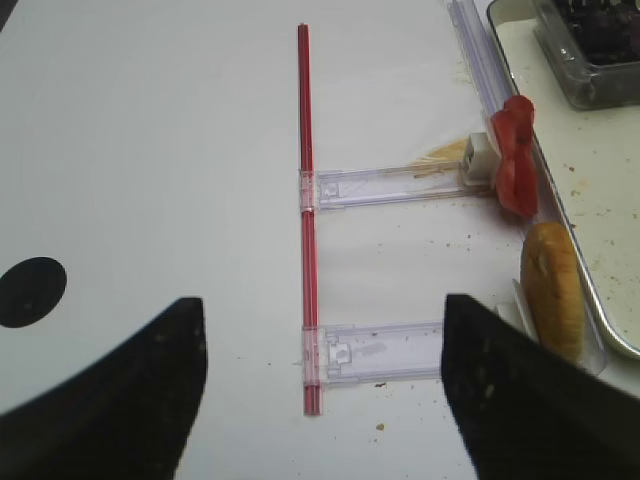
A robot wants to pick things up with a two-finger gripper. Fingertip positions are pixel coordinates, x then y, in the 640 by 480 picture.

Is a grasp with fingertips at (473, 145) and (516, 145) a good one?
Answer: No

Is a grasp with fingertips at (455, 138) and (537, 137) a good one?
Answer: Yes

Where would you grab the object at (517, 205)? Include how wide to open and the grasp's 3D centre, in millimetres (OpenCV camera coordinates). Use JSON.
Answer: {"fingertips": [[451, 165], [541, 164]], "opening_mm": 65, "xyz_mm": [134, -40, 376]}

